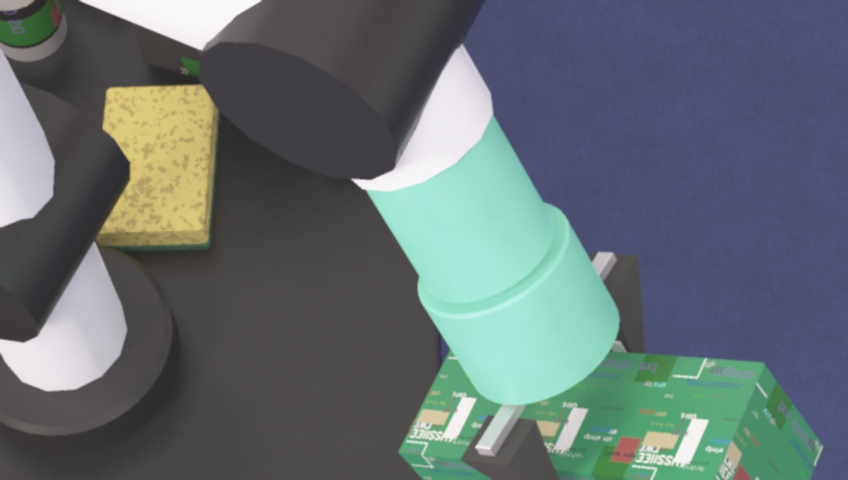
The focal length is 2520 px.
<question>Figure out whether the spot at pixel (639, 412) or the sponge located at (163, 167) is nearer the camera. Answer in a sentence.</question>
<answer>Weighing the sponge located at (163, 167) against the spot at pixel (639, 412) for camera distance, the nearer is the spot at pixel (639, 412).</answer>
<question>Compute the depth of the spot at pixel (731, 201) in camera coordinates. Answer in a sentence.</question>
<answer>Measured from the camera, the spot at pixel (731, 201) is 7.7 ft away.</answer>
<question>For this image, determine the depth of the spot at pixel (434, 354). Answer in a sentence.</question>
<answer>Judging by eye, the spot at pixel (434, 354) is 4.9 ft from the camera.</answer>
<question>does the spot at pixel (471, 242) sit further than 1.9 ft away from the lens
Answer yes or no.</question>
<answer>Yes.</answer>
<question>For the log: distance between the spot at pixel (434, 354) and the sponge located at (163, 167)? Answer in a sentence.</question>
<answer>distance from the spot at pixel (434, 354) to the sponge located at (163, 167) is roughly 0.7 ft</answer>
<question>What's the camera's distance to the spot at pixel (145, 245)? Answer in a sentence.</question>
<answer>The estimated depth of the spot at pixel (145, 245) from the camera is 5.1 ft.</answer>
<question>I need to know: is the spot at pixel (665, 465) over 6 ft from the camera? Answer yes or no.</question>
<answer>No.</answer>
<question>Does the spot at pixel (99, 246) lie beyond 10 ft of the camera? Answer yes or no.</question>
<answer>No.</answer>
